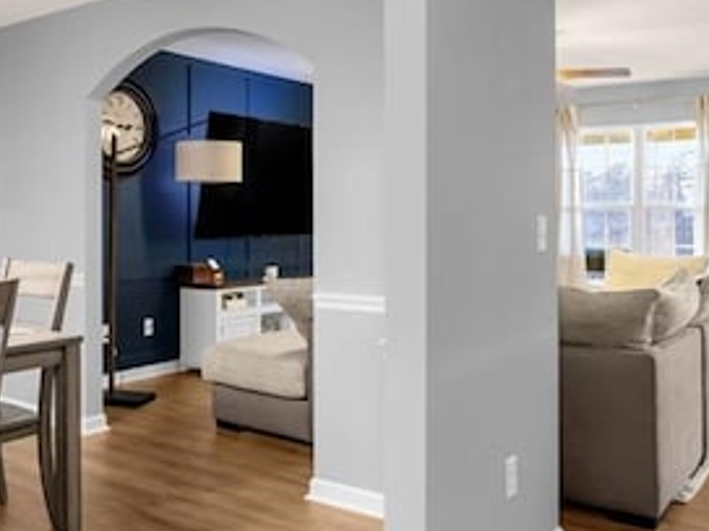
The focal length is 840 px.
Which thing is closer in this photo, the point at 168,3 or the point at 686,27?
the point at 168,3

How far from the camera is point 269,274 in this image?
6566mm

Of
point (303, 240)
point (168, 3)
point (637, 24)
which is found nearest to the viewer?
point (168, 3)

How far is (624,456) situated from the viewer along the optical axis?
360 cm

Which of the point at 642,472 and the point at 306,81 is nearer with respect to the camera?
the point at 642,472

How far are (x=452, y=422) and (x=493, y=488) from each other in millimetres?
398

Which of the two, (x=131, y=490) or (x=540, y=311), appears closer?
(x=540, y=311)

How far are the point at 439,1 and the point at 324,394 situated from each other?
1.99 m

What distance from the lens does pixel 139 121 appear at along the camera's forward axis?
241 inches

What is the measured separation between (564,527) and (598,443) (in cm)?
37

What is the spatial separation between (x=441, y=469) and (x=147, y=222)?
435 cm

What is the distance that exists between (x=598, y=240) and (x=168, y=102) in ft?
14.8

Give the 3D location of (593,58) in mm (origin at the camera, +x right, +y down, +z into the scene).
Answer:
(1850, -1653, 6922)

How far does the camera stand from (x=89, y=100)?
4.70 metres

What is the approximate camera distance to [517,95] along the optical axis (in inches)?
116

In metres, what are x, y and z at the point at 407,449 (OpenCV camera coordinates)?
(0.14, 0.51, 2.41)

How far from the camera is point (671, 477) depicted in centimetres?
370

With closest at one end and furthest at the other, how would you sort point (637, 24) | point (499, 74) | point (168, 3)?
1. point (499, 74)
2. point (168, 3)
3. point (637, 24)

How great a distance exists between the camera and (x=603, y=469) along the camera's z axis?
144 inches

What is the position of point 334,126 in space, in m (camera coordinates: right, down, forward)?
(-0.10, -0.62, 3.72)

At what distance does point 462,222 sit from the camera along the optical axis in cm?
258

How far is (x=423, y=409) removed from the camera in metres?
2.37

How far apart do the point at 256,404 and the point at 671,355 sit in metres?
2.10
